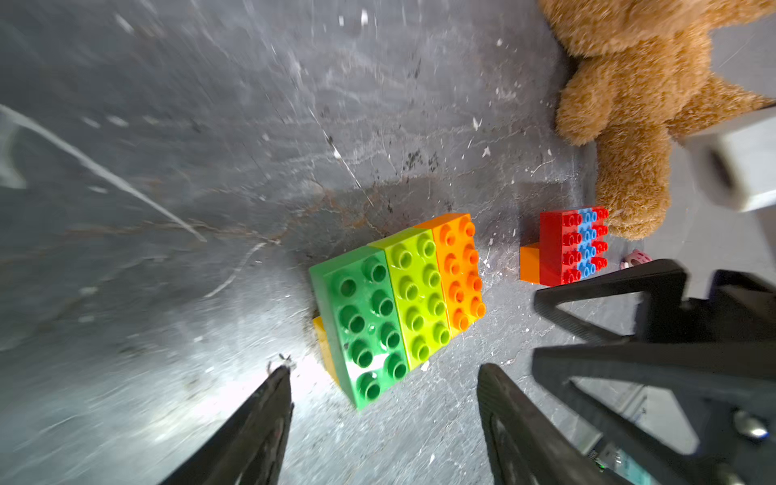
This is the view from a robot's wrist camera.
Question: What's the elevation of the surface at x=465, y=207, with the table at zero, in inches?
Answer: 0.0 inches

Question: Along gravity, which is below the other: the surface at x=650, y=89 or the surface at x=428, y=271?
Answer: The surface at x=428, y=271

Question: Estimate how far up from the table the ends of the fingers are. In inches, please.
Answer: 2.7 inches

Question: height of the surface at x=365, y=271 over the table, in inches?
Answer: 1.5 inches

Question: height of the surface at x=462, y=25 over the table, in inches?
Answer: 0.0 inches

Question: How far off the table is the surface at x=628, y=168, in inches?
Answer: 1.8 inches

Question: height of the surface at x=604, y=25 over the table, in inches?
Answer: 1.8 inches

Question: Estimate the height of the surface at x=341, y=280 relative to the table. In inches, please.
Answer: 1.6 inches

